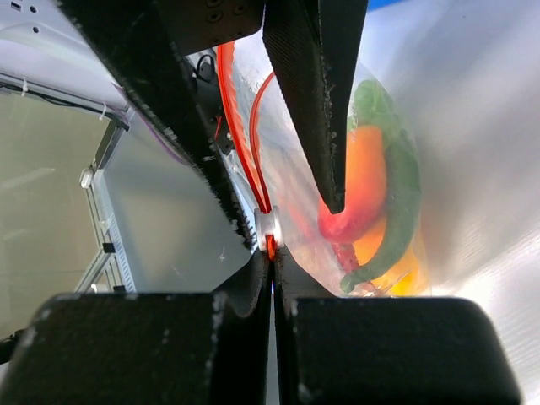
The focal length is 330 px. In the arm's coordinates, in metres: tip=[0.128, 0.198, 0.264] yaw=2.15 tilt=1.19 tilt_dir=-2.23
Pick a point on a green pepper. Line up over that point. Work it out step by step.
Green pepper: pixel (400, 198)
Where the gripper would land: (431, 254)
Gap right in the image ≈ -0.022 m
Gap up in the image ≈ 0.060 m
Image right, in the arm's axes = (cos(yaw), sin(yaw)) = (cos(2.15), sin(2.15)) = (-0.547, 0.837)
Image up, in the arm's axes = (-sin(yaw), cos(yaw)) = (-0.837, -0.547)
Move = gap right · image right + gap up · image up = -0.022 · (-0.547, 0.837) + 0.060 · (-0.837, -0.547) = (-0.038, -0.051) m
Goal = tip + move = (0.128, 0.198) + (-0.038, -0.051) = (0.090, 0.147) m
Length of the move = √((-0.038)² + (-0.051)²) = 0.064 m
Lined up to begin with (within 0.02 m)? 0.064 ≥ 0.02, so no
